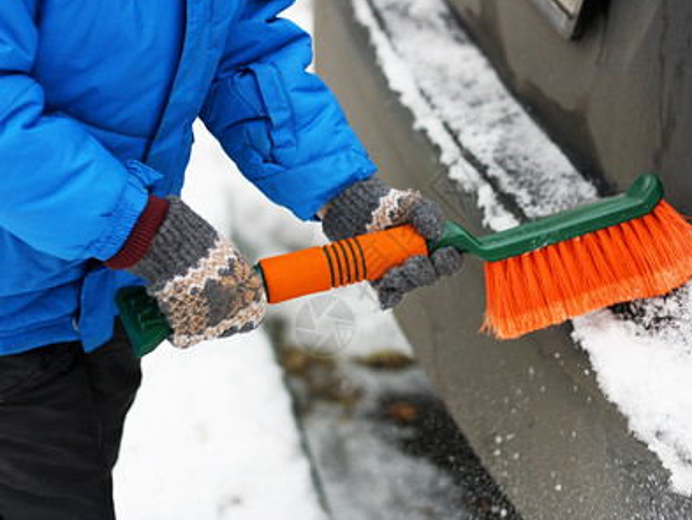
| the orange handle grip grip opening | 0.04 m |
| grip width for the knitted mitten at 198,279 | 0.08 m |
| length (the orange handle grip) | 0.14 m |
| line length the knitted mitten at 198,279 to the orange handle grip at 338,263 | 0.13 m |
